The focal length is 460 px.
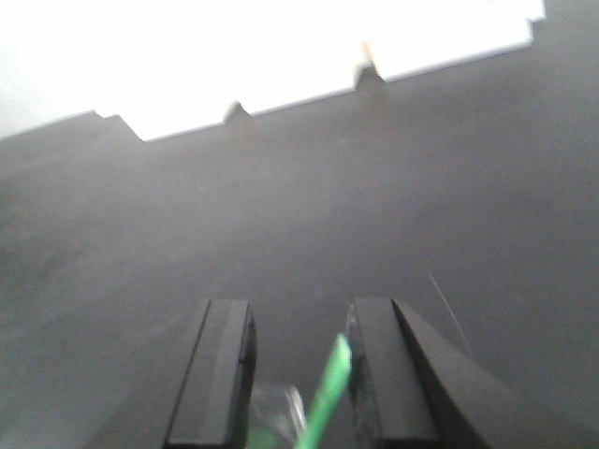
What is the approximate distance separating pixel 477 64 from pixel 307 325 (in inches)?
11.00

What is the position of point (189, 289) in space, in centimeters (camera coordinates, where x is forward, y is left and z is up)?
(30.4, 7.2, -5.2)

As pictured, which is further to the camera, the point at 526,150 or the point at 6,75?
the point at 6,75

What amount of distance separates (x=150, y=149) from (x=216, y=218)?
23.4 centimetres

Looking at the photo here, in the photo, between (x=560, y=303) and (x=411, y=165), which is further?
(x=411, y=165)

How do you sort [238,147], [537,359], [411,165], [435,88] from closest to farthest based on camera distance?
1. [537,359]
2. [411,165]
3. [435,88]
4. [238,147]

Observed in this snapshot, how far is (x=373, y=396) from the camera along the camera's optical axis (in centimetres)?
7.9

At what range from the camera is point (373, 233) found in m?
0.28

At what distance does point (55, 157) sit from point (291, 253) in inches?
21.07

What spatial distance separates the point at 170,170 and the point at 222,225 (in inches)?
6.03

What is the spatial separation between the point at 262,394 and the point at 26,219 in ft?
1.42

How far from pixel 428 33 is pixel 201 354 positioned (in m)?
0.38

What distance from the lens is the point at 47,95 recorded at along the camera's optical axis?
897mm

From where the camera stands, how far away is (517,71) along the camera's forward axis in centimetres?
35.9

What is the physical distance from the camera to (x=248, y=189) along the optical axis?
38.0cm

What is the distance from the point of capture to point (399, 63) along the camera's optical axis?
16.77 inches

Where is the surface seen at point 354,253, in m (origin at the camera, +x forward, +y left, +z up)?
(0.270, -0.032, -0.025)

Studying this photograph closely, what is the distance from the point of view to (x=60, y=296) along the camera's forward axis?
1.190 feet

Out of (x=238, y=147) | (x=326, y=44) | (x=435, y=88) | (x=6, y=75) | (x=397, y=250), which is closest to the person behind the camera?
(x=397, y=250)

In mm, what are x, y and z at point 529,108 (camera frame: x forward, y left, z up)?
(314, -155, 68)

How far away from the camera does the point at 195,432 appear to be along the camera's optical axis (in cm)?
6.9

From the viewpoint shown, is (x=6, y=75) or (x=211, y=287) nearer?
(x=211, y=287)

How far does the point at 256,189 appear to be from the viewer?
0.38m
